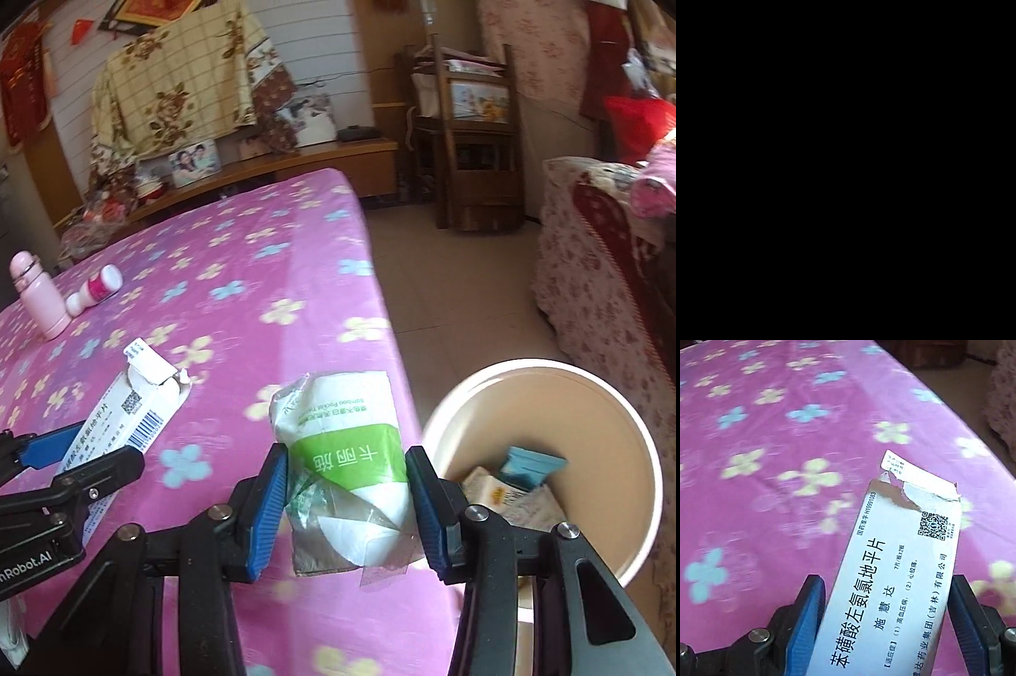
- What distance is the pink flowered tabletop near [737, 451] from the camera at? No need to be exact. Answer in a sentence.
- It's 0.26 m away.
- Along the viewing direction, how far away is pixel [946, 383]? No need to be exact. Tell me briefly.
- Maybe 1.19 m.
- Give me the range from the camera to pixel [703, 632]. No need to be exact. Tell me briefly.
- Roughly 0.16 m.
